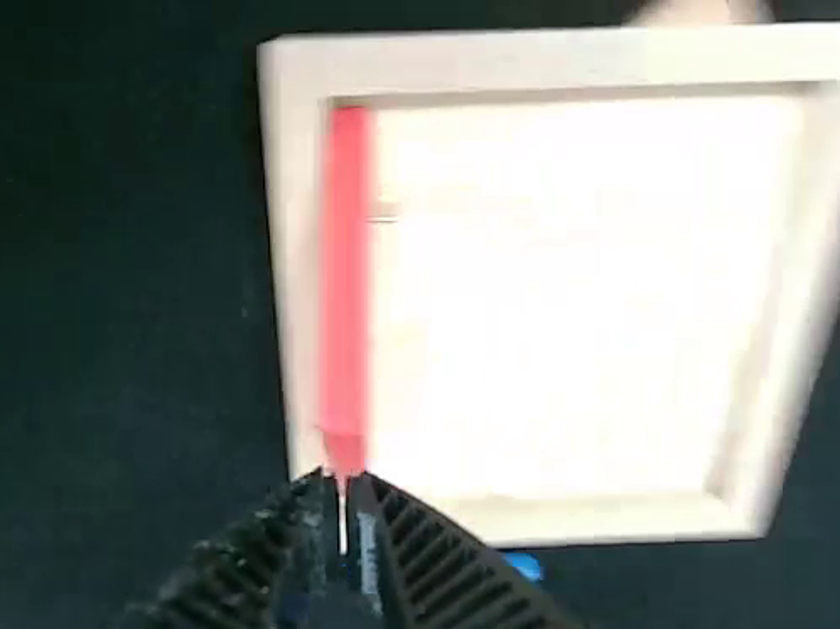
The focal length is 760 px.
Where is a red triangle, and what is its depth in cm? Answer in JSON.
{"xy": [344, 287], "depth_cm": 17.0}
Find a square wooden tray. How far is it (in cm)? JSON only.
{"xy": [542, 64], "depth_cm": 15.7}
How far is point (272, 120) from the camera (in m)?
0.158
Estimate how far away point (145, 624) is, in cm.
9.5
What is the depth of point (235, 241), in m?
0.170
